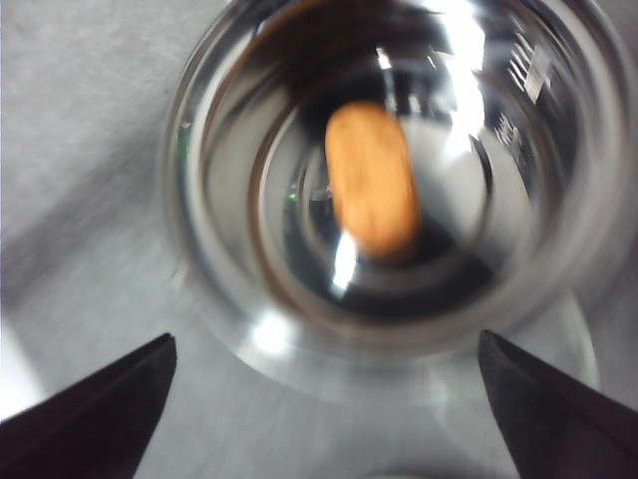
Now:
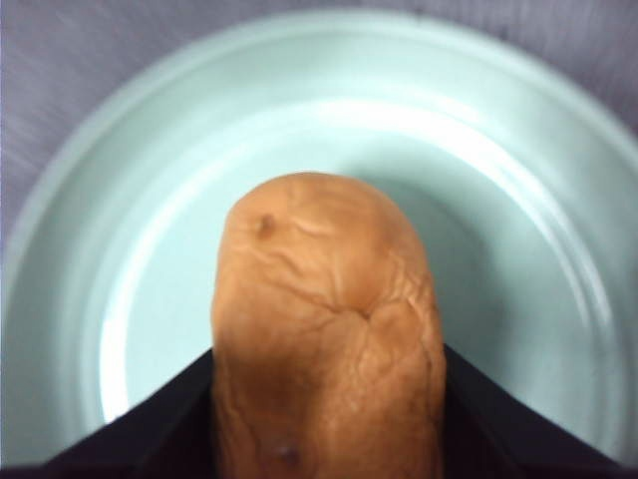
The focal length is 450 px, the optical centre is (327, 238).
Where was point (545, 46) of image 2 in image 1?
out of view
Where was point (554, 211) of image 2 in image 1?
out of view
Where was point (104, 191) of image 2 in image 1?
out of view
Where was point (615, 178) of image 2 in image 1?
out of view
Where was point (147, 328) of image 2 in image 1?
out of view
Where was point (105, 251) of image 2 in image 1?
out of view
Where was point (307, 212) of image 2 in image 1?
out of view
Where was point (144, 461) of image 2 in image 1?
on the gripper
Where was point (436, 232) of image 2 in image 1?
out of view
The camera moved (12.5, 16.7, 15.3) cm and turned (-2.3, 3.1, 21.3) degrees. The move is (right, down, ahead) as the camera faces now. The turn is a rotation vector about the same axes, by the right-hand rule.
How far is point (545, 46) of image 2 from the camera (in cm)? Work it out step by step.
In image 1: out of view, so can't triangulate
Estimated depth ~ 13.5 cm
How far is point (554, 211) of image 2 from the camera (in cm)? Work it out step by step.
In image 1: out of view, so can't triangulate
Estimated depth ~ 12.0 cm
